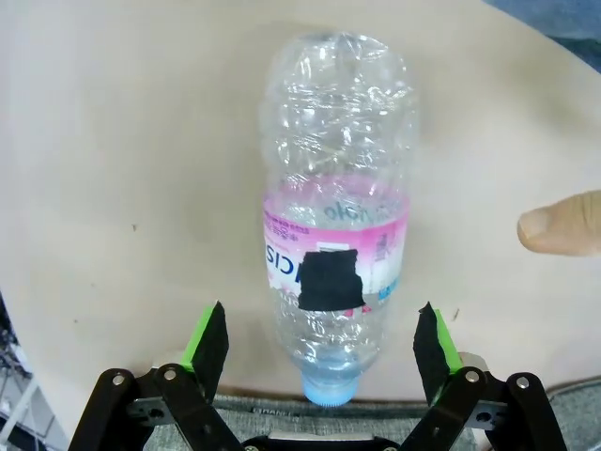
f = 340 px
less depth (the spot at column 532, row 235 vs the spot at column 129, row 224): The spot at column 532, row 235.
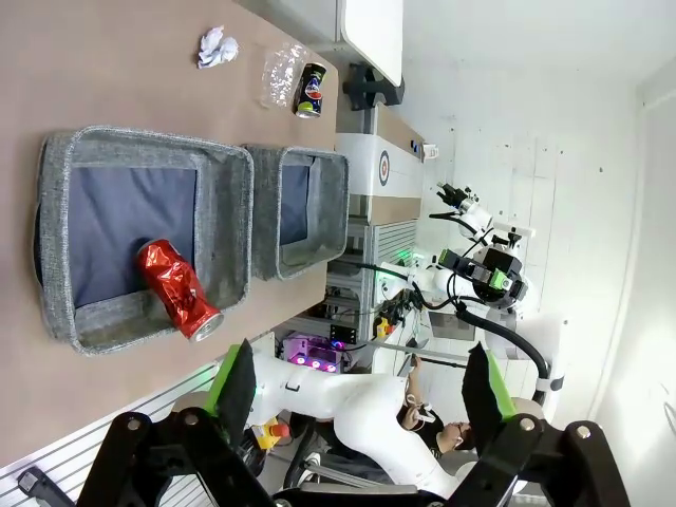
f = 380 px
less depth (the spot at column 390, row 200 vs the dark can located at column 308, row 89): The dark can located at column 308, row 89.
